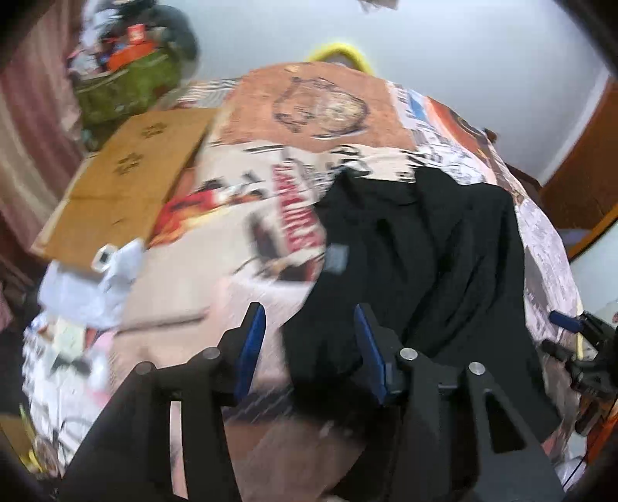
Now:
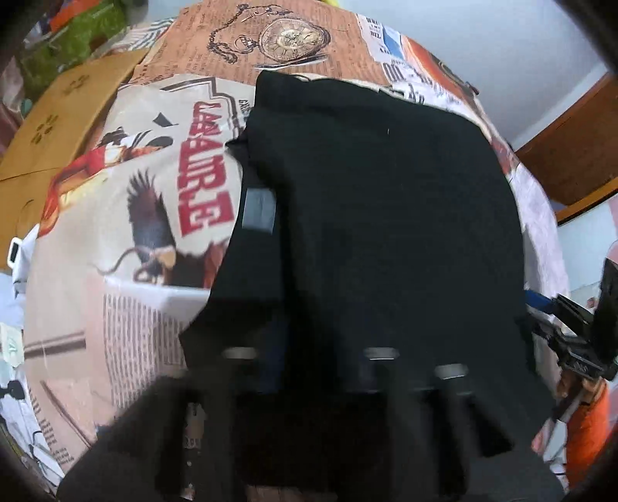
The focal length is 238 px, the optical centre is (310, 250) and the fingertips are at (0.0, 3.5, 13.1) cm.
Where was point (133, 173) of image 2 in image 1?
[246, 213]
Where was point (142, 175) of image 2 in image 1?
[254, 216]
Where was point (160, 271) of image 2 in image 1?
[273, 273]
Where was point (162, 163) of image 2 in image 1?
[264, 208]
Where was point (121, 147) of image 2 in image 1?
[229, 193]
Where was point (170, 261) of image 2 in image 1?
[281, 268]
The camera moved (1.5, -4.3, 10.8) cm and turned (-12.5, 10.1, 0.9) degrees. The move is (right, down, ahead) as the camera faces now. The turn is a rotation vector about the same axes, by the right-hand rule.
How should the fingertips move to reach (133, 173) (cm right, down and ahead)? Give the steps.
Match in image 1: (246, 213)
Lens distortion: too large to triangulate
Estimated depth ≈ 14.3 cm
Right of the camera ≈ -14.2 cm
Down from the camera ≈ -6.2 cm
Offset = (right, down, depth) - fingertips = (-14.2, -6.2, 14.3) - (0.0, 3.5, 13.1) = (-14.2, -9.7, 1.2) cm
Would closing now pinch that exact spot? no
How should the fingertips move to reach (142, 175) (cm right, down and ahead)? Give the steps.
Match in image 1: (254, 216)
Lens distortion: too large to triangulate
Estimated depth ≈ 14.6 cm
Right of the camera ≈ -13.3 cm
Down from the camera ≈ -6.0 cm
Offset = (right, down, depth) - fingertips = (-13.3, -6.0, 14.6) - (0.0, 3.5, 13.1) = (-13.3, -9.5, 1.5) cm
Would closing now pinch that exact spot? no
